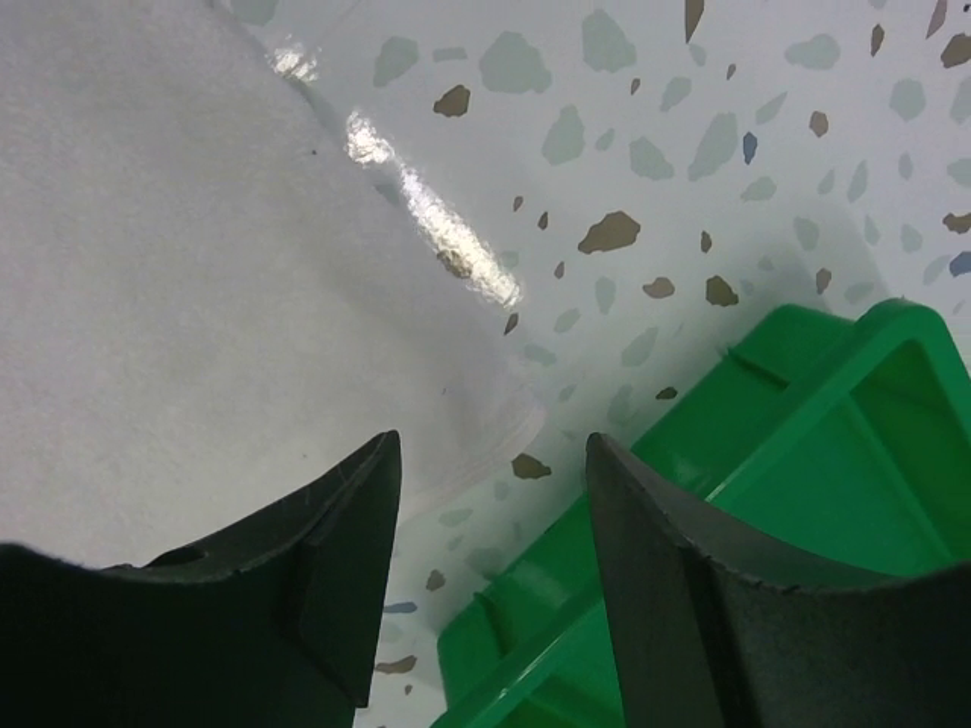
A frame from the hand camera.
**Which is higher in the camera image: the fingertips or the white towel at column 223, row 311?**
The white towel at column 223, row 311 is higher in the camera image.

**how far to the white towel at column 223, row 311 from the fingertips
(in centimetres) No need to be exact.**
About 10 centimeters.

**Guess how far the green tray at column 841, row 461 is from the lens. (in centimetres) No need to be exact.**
That's 30 centimeters.

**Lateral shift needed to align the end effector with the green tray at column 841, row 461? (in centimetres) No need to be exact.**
That's 18 centimeters right.

